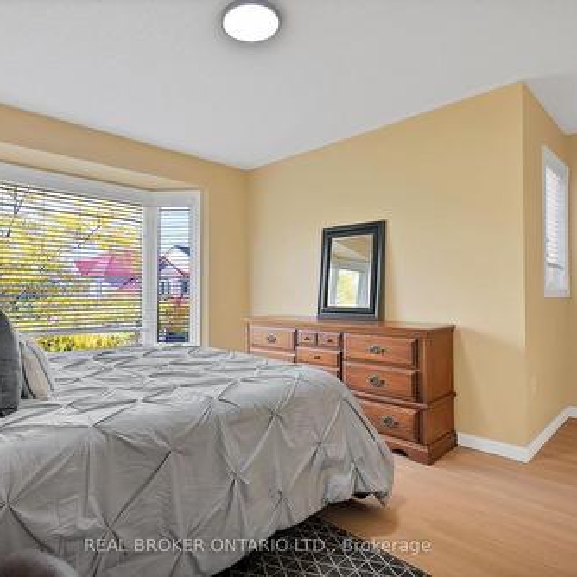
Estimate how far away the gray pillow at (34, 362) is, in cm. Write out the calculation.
Opposite edges: (30, 337), (35, 399)
Real span ~ 24.7 cm
Span in pixels = sqrt((35 - 30)**2 + (399 - 337)**2) = 62 px
Focal length ~ 410 px
Depth = focal length * real span / span in pixels = 410 * 24.7 / 62 = 163.3 cm
